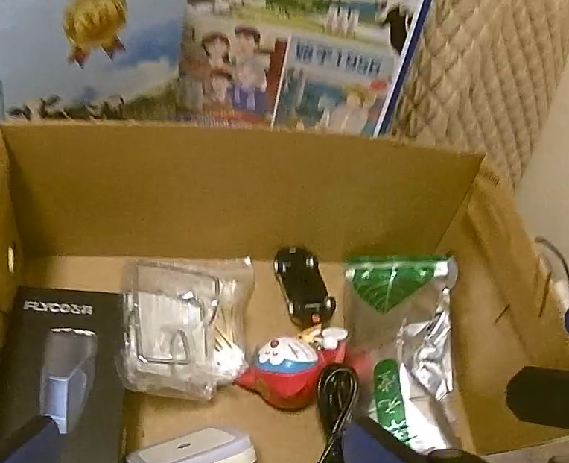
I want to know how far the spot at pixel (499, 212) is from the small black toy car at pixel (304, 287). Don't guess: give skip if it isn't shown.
151 mm
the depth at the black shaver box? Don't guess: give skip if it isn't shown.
296 mm
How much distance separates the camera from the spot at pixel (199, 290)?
342 mm
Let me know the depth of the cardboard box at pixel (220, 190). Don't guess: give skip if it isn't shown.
375 mm
